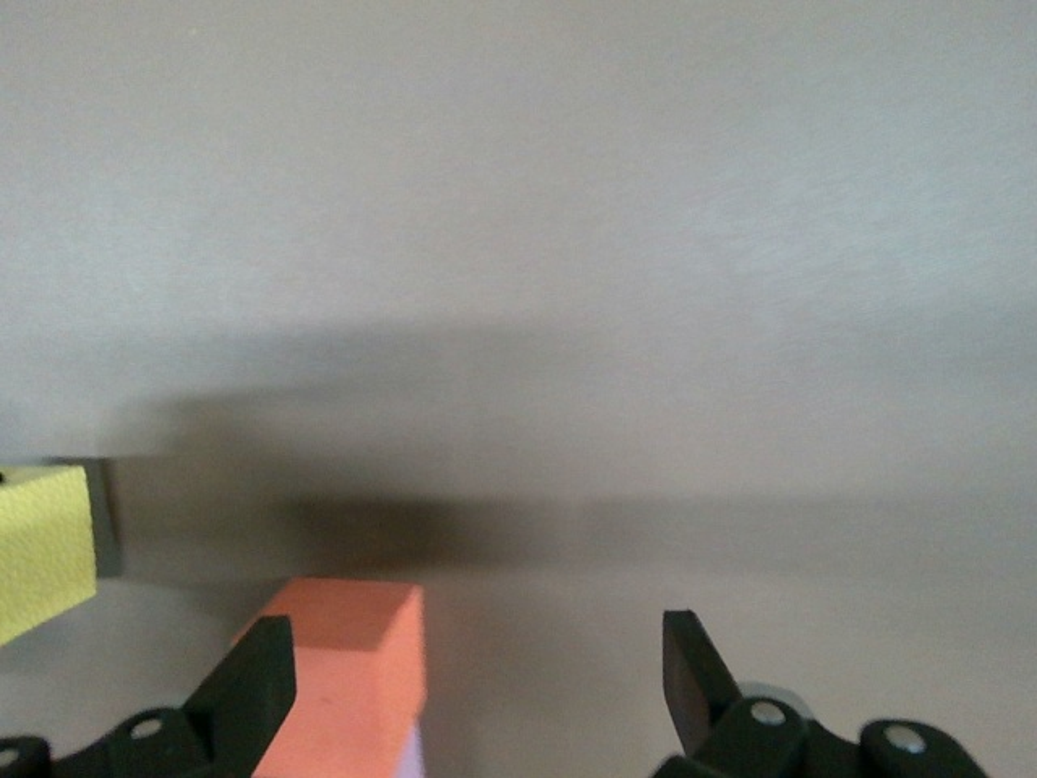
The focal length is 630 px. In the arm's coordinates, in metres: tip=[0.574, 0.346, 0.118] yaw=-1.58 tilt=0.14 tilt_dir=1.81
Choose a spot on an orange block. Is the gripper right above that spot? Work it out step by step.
Orange block: pixel (358, 632)
Spot straight below the gripper: (529, 487)
Gap right in the image ≈ -0.066 m
Gap up in the image ≈ -0.049 m
Image right, in the arm's axes = (cos(yaw), sin(yaw)) = (cos(-1.58), sin(-1.58)) = (-0.009, -1.000)
Image up, in the arm's axes = (-sin(yaw), cos(yaw)) = (1.000, -0.009)
Move = gap right × image right + gap up × image up = -0.066 × (-0.009, -1.000) + (-0.049) × (1.000, -0.009) = (-0.048, 0.066) m
Target = tip + move = (0.574, 0.346) + (-0.048, 0.066) = (0.526, 0.412) m
Length of the move = √((-0.048)² + 0.066²) = 0.082 m
Lined up (within 0.02 m)? 0.082 ≥ 0.02, so no
